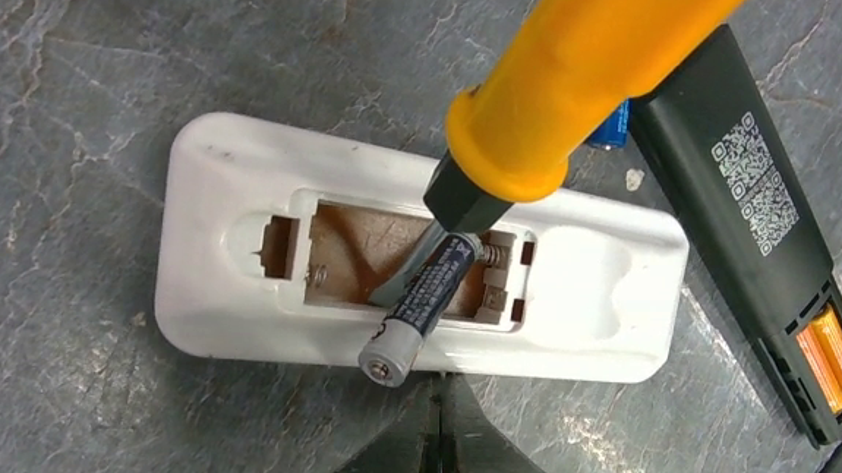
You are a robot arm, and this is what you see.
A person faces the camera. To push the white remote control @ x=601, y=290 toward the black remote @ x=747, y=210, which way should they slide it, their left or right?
left
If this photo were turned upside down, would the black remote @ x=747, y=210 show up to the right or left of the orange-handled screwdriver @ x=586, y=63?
left
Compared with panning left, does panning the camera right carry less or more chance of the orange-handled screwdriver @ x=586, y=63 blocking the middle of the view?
more
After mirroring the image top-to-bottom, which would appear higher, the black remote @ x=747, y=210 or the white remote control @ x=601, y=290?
the white remote control
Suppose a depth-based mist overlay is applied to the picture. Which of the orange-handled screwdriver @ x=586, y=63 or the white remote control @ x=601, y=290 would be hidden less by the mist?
the orange-handled screwdriver
